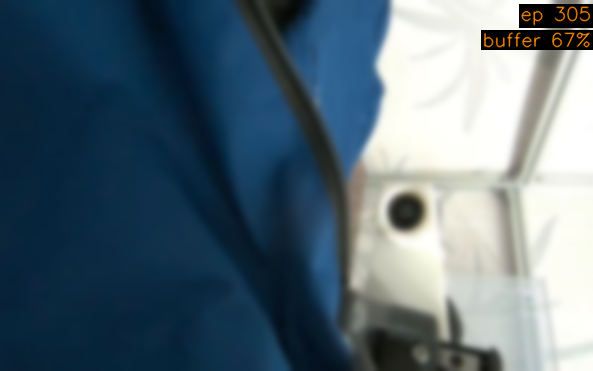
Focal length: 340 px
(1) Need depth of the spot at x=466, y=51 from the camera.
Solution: about 60.8 cm
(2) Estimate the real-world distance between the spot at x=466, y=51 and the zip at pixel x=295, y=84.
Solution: about 61.6 cm
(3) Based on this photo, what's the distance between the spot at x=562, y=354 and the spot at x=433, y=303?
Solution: about 70.2 cm
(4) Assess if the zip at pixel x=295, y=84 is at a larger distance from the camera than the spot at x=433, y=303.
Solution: no
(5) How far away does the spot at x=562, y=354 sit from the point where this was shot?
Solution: about 66.1 cm
